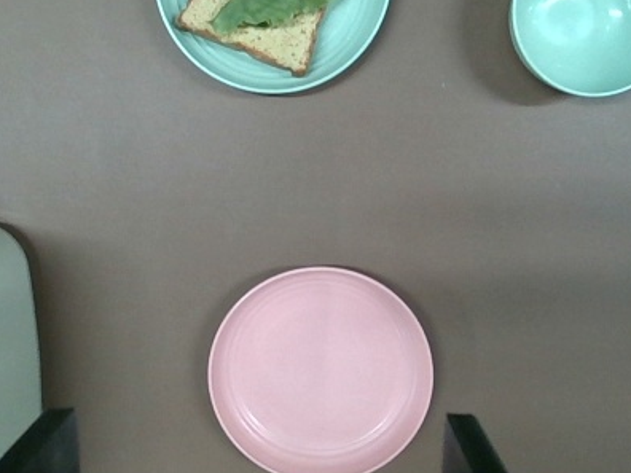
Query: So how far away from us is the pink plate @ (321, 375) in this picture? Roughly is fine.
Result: Approx. 57cm.
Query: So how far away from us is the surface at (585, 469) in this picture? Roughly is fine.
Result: Approx. 59cm.
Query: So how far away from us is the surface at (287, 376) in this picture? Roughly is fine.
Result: Approx. 57cm.
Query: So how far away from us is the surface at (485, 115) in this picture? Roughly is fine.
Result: Approx. 54cm.
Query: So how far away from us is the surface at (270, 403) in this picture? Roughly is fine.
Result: Approx. 57cm.
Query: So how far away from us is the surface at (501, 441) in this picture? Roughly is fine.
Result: Approx. 59cm.
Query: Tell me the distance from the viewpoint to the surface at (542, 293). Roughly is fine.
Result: Approx. 57cm.
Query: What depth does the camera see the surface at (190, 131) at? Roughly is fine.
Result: Approx. 54cm.
